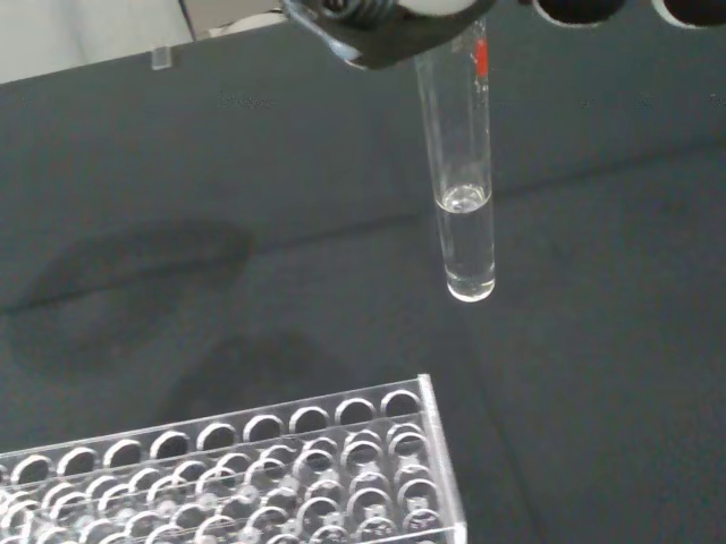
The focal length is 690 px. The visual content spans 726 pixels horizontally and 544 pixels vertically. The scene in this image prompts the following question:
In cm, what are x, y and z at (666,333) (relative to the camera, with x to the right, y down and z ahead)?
(19.7, 4.0, 45.9)

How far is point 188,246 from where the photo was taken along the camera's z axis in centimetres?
55.6

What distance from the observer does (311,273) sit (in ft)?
1.72

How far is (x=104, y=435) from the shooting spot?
0.41m

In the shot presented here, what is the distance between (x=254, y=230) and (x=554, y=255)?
0.772ft

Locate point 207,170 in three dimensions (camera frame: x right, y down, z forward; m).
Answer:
(-0.141, -0.091, 0.617)

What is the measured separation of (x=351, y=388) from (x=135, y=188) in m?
0.29

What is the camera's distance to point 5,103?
0.72m

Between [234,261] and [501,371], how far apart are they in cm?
22.3

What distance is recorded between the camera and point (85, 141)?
662 millimetres

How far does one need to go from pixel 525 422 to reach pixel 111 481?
0.25 meters

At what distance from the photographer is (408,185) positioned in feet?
1.90

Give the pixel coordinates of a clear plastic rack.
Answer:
(226, 477)

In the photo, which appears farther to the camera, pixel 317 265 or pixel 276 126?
pixel 276 126

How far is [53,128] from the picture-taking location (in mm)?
681

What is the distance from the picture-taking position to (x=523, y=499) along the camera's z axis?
1.296 ft

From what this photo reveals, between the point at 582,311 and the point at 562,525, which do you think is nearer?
the point at 562,525

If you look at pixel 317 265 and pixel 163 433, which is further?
pixel 317 265

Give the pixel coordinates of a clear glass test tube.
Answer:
(458, 170)
